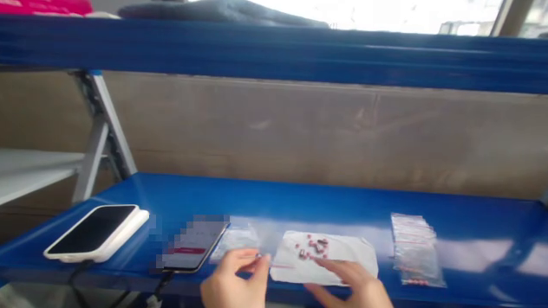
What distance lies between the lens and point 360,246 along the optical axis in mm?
467

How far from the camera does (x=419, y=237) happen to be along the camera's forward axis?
45.7 cm

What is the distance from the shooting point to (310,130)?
1.018 metres

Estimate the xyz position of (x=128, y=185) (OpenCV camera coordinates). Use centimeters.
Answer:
(-38.8, 12.3, 83.3)

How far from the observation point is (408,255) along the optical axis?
0.418 metres

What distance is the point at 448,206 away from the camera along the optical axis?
0.622 metres

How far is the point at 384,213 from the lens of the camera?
0.586 meters

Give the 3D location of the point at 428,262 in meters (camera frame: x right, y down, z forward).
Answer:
(0.256, 0.241, 0.404)

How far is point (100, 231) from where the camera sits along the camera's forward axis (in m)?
0.602

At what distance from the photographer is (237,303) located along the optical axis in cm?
27.2

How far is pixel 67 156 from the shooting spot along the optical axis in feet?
2.472

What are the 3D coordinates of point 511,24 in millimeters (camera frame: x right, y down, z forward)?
(575, -418, 619)
